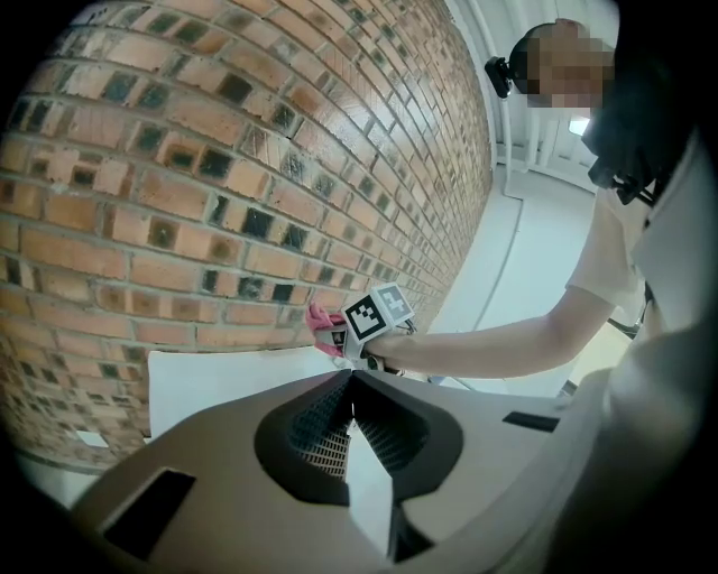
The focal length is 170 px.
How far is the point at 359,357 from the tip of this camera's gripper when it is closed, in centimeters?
16.5

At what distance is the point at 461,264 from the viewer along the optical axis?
145.2 cm

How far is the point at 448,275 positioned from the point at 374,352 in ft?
4.03

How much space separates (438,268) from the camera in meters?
1.00

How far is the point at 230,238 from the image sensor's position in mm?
238

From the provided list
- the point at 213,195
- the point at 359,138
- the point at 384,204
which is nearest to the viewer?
the point at 213,195

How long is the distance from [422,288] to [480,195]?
1.01 m

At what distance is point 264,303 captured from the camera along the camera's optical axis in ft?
1.09

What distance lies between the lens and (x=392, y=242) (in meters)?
0.55

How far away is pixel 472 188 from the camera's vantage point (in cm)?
91.8

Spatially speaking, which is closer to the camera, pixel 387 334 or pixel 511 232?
pixel 387 334

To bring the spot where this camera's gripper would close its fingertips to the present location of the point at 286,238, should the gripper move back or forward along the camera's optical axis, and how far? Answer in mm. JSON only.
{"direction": "forward", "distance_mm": 198}

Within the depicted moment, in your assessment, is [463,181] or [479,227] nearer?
[463,181]

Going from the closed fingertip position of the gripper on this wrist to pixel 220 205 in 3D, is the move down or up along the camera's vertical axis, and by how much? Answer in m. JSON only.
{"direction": "up", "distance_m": 0.176}

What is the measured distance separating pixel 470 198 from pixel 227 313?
1385 mm

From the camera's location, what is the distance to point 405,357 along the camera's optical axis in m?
0.25

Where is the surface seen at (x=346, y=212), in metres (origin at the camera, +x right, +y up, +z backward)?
(-0.024, 0.167, -0.372)

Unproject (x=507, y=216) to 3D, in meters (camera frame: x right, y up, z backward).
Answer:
(1.474, 0.663, -1.262)

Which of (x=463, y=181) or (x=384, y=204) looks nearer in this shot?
(x=384, y=204)

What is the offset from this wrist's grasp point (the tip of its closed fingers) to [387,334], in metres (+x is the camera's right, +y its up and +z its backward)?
(0.041, -0.026, -0.149)

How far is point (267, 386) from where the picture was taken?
12.89 inches

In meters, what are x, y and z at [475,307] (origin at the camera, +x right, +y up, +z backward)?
(1.105, -0.216, -1.384)

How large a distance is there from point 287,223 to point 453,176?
80.2cm

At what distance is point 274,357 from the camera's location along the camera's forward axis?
39.2 centimetres

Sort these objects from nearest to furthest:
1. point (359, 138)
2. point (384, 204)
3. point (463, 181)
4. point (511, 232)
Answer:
point (359, 138) → point (384, 204) → point (463, 181) → point (511, 232)

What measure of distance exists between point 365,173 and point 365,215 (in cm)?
10.4

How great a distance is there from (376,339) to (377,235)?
0.32 m
